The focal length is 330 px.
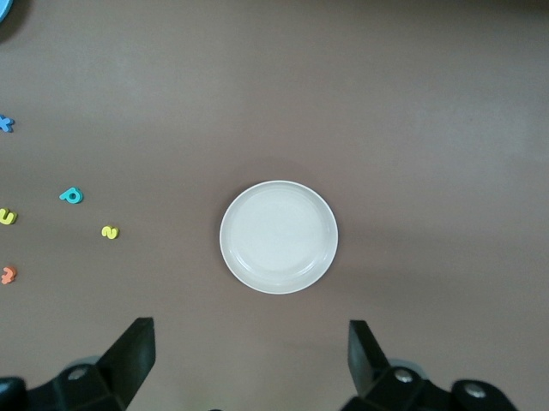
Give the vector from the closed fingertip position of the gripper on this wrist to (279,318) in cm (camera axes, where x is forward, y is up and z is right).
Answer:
(44.6, -14.5, 1.6)

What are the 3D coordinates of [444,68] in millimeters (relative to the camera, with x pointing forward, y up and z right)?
(535, 226, 273)

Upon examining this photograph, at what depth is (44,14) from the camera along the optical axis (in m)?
0.510

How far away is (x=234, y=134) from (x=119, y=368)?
46.7 cm

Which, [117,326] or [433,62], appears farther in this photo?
[117,326]

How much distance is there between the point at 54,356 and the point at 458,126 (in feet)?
2.742

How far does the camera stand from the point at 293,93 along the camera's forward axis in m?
0.538

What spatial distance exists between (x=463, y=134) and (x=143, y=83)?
21.06 inches

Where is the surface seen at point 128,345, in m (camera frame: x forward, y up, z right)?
(0.124, -0.052, -0.056)

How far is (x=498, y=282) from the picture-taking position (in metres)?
0.604

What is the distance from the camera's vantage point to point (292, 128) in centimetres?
54.8

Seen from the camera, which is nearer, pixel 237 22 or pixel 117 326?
pixel 237 22

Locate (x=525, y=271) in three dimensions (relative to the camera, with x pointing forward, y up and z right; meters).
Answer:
(0.602, -0.119, 0.456)

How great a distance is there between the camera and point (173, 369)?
24.63 inches

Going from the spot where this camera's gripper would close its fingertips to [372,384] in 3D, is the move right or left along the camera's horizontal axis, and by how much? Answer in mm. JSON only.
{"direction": "right", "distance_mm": 44}

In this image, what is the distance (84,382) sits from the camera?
102 mm

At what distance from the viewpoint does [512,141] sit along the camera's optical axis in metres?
0.559

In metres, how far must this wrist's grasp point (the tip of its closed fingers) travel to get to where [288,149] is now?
0.422

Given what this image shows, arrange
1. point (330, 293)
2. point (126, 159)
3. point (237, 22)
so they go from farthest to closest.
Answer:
point (330, 293) > point (126, 159) > point (237, 22)

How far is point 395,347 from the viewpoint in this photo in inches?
24.51

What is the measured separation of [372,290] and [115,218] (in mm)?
473

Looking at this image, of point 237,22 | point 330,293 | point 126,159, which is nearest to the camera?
point 237,22

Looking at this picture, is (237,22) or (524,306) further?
(524,306)

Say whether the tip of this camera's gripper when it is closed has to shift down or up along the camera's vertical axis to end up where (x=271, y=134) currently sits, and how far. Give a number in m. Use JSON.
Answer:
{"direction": "up", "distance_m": 0.179}

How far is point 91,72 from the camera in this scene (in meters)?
0.525

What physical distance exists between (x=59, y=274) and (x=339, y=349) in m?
0.528

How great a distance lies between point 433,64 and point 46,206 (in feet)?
2.260
